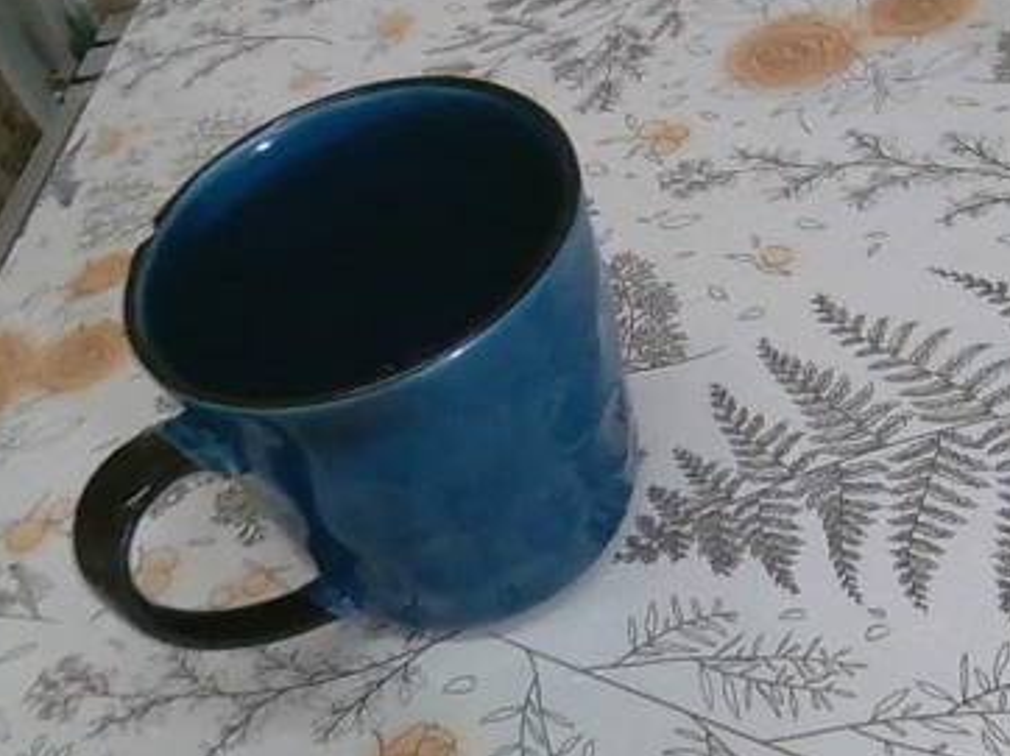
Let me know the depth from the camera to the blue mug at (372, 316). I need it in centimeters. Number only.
25
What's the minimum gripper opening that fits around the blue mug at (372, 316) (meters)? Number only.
0.08
